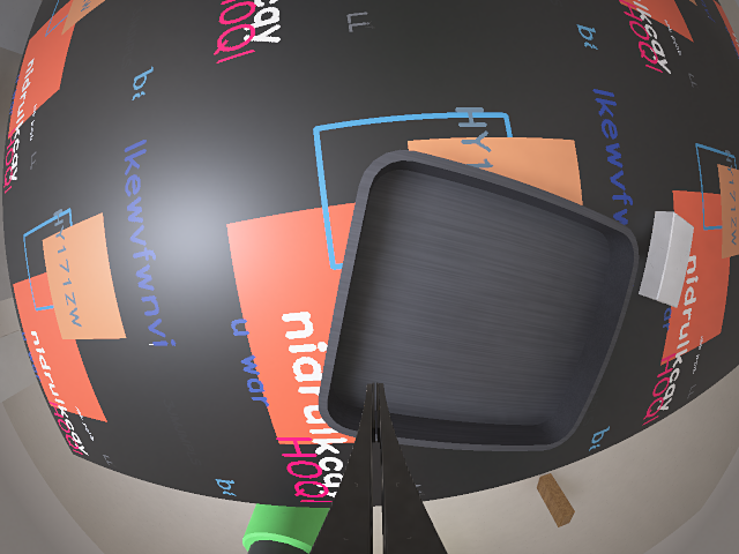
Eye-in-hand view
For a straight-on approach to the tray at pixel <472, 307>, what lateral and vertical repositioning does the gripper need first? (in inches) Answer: 2.4 right, 0.7 up
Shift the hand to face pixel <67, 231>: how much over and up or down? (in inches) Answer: 11.1 left, 3.1 up
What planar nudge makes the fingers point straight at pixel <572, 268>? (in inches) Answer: 5.4 right, 1.8 up
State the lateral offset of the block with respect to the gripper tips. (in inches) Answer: 8.9 right
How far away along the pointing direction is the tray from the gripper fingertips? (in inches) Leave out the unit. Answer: 2.4
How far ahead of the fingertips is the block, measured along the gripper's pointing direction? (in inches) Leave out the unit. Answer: 1.6
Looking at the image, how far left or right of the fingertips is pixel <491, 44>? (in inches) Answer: 3.2 right
